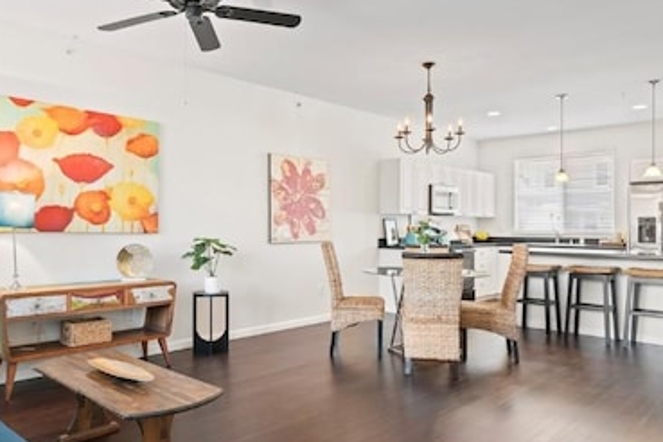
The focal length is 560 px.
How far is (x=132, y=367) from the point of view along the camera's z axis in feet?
9.42

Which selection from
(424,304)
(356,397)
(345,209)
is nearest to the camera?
(356,397)

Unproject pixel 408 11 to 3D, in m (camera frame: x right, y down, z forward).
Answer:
(0.53, -1.48, 4.00)

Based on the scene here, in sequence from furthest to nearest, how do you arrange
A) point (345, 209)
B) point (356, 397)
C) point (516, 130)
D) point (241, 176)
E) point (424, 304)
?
point (516, 130)
point (345, 209)
point (241, 176)
point (424, 304)
point (356, 397)

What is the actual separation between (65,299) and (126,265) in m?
0.70

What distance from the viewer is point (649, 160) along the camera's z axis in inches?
330

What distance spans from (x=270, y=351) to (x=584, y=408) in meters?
2.66

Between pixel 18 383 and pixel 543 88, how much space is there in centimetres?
583

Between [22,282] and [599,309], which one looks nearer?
[22,282]

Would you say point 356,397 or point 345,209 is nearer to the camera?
point 356,397

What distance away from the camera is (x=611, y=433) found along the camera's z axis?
10.9 ft

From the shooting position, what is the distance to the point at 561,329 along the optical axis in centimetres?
635

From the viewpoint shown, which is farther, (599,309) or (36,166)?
(599,309)

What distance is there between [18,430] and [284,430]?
1.57 m

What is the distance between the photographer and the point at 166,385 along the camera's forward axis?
106 inches

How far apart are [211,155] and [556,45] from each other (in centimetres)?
327

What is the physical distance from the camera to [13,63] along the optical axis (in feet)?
13.5

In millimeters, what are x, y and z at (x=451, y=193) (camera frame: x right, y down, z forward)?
(1772, -420, 8528)

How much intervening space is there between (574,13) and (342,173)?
141 inches

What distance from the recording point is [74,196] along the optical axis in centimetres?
444

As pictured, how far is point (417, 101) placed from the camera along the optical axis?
22.7ft

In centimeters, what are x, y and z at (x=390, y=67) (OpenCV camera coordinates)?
(55, -147, 539)

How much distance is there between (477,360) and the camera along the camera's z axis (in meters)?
5.04
